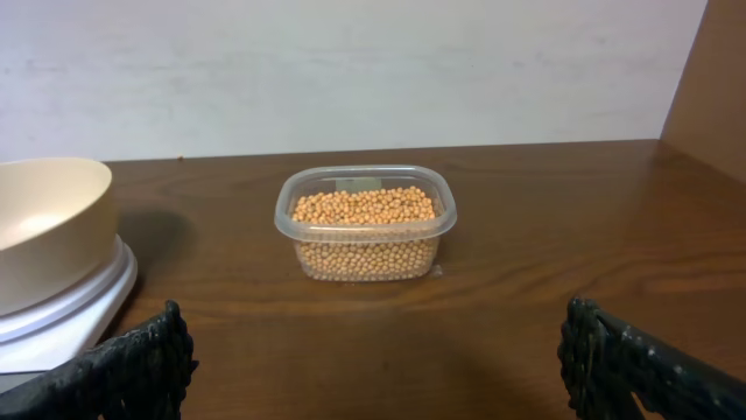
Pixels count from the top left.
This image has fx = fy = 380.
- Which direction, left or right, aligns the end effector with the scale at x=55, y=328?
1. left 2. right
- 1. left
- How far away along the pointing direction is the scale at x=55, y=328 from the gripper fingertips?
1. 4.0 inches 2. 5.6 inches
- 2. 5.6 inches
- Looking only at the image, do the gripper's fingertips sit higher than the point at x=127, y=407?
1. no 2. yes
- 2. yes
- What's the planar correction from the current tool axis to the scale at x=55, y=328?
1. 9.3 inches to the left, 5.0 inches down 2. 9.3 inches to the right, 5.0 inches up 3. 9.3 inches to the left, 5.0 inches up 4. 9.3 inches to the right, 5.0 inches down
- 1. 9.3 inches to the left, 5.0 inches down
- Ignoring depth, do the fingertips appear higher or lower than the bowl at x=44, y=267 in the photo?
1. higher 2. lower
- 2. lower
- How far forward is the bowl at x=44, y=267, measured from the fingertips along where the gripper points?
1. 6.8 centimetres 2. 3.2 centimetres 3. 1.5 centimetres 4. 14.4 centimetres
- 4. 14.4 centimetres
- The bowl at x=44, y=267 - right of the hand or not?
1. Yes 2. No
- 2. No
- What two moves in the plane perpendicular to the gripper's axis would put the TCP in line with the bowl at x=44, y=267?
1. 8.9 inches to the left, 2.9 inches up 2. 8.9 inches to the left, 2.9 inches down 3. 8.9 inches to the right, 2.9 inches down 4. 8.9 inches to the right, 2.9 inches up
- 2. 8.9 inches to the left, 2.9 inches down
